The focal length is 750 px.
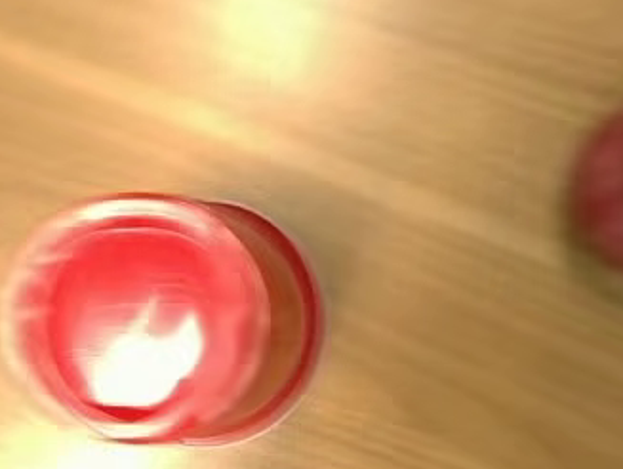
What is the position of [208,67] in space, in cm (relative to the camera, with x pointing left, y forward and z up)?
(4.2, 30.3, 6.7)

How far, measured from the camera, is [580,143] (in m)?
0.30

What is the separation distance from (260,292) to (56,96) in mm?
167

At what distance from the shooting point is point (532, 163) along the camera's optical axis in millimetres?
298

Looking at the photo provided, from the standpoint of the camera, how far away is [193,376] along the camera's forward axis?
0.568 ft

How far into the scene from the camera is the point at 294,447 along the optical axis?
0.29m

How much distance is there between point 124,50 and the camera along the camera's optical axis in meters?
0.30

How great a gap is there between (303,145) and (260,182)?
2.3 cm

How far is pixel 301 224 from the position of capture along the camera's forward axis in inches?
11.65

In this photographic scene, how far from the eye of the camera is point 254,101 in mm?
301

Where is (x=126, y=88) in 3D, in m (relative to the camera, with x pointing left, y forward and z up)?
(0.075, 0.302, 0.059)

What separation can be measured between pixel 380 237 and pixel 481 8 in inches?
3.95

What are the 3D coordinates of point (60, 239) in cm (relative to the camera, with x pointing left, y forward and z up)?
(6.2, 18.0, -0.1)

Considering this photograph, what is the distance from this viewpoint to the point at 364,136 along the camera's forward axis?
0.30 meters

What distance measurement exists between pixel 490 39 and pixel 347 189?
83 mm

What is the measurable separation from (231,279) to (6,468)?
0.564 feet

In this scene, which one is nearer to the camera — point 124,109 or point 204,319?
point 204,319

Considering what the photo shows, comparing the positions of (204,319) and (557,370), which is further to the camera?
(557,370)

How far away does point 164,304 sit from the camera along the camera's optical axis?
175mm

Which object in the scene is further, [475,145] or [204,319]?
[475,145]

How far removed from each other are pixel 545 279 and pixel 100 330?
7.24 inches
